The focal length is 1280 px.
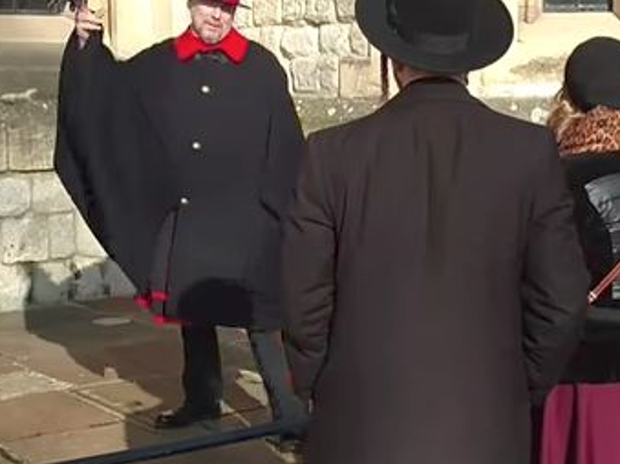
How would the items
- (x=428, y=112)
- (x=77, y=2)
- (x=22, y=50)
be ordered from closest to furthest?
(x=428, y=112) < (x=77, y=2) < (x=22, y=50)

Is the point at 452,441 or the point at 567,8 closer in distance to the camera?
the point at 452,441

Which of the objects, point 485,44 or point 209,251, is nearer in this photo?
point 485,44

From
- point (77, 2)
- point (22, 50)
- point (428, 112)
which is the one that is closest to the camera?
point (428, 112)

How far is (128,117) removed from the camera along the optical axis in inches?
185

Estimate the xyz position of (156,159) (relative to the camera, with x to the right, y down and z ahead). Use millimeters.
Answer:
(-559, -263, 4622)

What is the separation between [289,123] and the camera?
456cm

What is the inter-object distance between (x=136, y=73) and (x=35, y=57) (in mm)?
2887

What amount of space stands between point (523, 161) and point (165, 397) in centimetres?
322

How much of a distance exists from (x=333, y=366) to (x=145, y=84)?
2463mm

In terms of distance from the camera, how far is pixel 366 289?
7.55ft

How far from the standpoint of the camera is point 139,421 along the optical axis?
490 cm

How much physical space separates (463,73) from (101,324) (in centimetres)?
475

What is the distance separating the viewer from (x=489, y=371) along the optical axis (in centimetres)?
234

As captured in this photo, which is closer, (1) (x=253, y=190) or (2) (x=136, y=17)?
(1) (x=253, y=190)

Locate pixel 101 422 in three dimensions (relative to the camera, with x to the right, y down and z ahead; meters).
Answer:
(-0.80, 0.73, 4.86)

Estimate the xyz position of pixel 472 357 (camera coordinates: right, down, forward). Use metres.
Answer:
(0.29, 0.22, 2.32)

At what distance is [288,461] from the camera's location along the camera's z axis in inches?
176

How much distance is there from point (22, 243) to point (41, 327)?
27.3 inches

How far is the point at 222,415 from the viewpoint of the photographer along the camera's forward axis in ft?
16.3

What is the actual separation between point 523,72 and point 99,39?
10.8 ft

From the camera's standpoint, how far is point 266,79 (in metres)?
4.52

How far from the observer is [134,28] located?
7.80 meters
